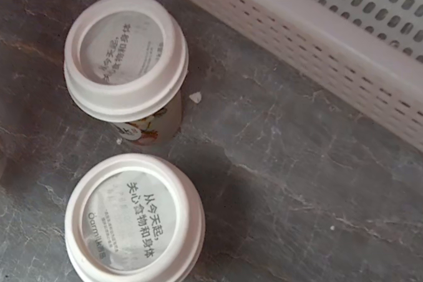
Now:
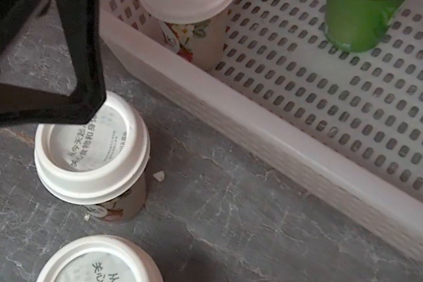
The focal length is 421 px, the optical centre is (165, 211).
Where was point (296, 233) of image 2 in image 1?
[345, 158]
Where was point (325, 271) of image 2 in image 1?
[376, 199]
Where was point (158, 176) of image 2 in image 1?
[194, 98]
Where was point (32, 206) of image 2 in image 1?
[62, 130]
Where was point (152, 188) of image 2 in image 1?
[188, 110]
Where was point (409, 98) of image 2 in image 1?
out of view
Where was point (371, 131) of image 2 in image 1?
out of view
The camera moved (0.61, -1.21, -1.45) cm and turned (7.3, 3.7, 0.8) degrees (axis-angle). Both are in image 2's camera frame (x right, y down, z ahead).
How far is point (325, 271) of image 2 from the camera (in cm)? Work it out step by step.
Same point in image 1: (376, 199)
Lens distortion: small, but non-square pixels can throw off triangulation
Estimated depth: about 28.5 cm
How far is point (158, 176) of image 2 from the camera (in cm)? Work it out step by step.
Same point in image 1: (194, 98)
Lens distortion: small, but non-square pixels can throw off triangulation
Estimated depth: about 32.9 cm
